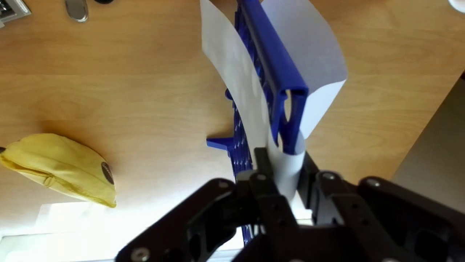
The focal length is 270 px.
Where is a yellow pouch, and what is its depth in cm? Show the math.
Pixel: (57, 162)
Endpoints: (12, 143), (114, 186)
Span in the image = sqrt((114 - 12)**2 + (186 - 143)**2) = 111 px
True span ~ 17.9 cm
Depth = focal length * true span / span in the image = 270 * 17.9 / 111 = 43.5 cm
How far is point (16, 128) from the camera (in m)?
0.429
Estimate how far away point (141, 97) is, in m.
0.412
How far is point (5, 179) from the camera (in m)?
0.507
